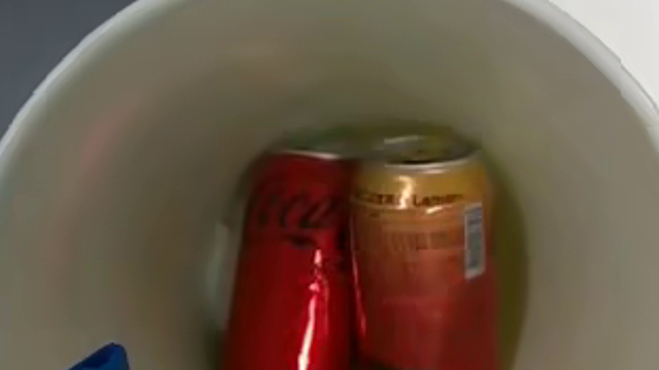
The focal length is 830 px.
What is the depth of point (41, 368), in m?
0.240
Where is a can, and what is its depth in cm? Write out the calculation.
Location: (427, 284)
Edge pixels: (352, 283), (494, 277)
Size in the image = √((494 − 352)² + (283 − 277)²) = 142 px
Real size ≈ 6.3 cm
Depth = focal length × real size / size in the image = 830 × 6.3 / 142 = 36.8 cm
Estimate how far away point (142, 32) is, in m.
0.236
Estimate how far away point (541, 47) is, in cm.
25.9
